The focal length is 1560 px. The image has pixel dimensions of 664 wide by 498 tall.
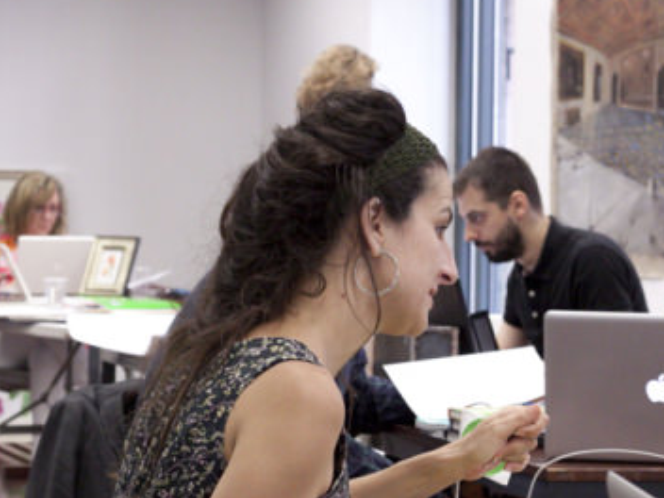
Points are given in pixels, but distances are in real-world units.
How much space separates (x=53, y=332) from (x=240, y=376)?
4.83 metres

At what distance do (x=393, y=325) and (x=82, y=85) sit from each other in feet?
25.7

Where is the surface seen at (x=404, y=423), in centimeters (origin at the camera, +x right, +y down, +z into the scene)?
(16, 39, 349)

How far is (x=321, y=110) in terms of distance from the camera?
1.88 m

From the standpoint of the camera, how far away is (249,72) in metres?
9.78

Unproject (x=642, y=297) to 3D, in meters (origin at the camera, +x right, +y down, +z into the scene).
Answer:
(0.99, 0.15, 4.94)

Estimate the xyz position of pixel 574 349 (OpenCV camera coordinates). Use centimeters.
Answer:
(47, 19, 297)

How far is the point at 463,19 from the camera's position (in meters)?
8.09

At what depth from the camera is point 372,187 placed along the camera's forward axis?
6.02 feet

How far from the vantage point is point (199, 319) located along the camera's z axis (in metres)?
1.85

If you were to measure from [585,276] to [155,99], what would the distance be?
17.0ft

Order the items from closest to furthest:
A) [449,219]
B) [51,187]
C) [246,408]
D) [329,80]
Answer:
[246,408], [449,219], [329,80], [51,187]

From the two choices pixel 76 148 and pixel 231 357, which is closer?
pixel 231 357

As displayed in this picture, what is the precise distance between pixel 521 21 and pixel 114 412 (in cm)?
478

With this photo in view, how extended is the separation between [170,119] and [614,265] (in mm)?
5177

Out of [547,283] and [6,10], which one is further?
[6,10]

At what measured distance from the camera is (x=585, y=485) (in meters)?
2.89

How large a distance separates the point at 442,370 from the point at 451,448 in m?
0.97

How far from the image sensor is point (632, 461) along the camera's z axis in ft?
9.89

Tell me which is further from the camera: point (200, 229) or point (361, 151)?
point (200, 229)

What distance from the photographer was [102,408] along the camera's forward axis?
2315 mm

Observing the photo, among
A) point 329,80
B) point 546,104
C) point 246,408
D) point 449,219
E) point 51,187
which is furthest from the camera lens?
point 51,187

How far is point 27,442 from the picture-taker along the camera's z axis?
8.98 meters
